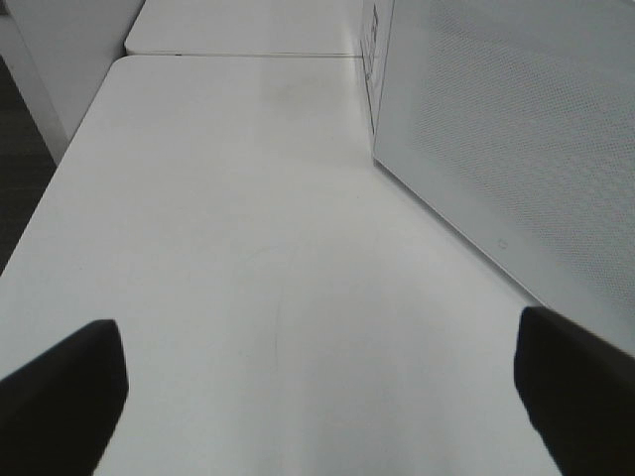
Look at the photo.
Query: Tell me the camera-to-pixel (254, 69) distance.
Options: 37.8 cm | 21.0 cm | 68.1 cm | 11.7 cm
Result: 68.1 cm
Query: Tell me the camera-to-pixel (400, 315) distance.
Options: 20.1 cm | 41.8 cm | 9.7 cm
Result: 41.8 cm
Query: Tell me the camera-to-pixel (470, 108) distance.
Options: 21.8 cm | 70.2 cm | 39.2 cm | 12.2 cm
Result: 39.2 cm
